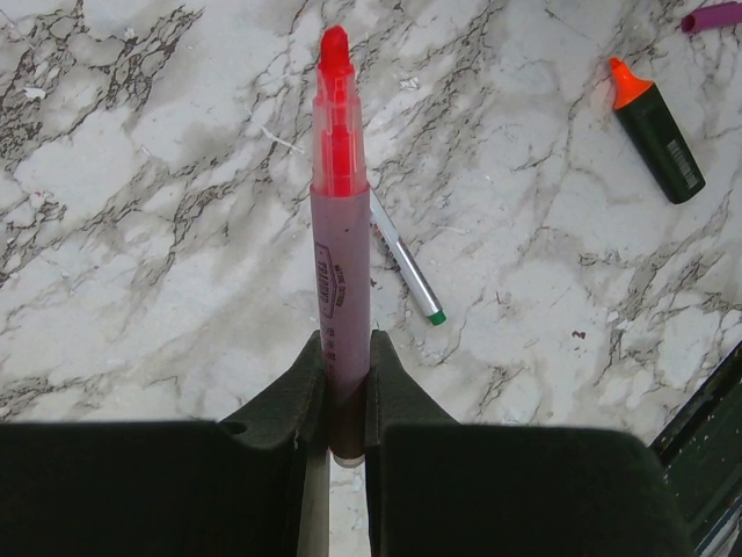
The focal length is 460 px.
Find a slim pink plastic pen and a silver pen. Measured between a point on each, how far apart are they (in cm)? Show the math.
Slim pink plastic pen: pixel (341, 203), depth ≈ 8.1 cm
Silver pen: pixel (413, 277), depth ≈ 25.6 cm
Gap in the image plane ≈ 3.0 cm
Depth gap = 25.6 - 8.1 = 17.5 cm
Total distance = √(gap in the image plane² + depth gap²) = √(3.0² + 17.5²) = 17.8 cm
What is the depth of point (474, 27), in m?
0.26
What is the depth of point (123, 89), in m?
0.23
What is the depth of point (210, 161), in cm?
24.0
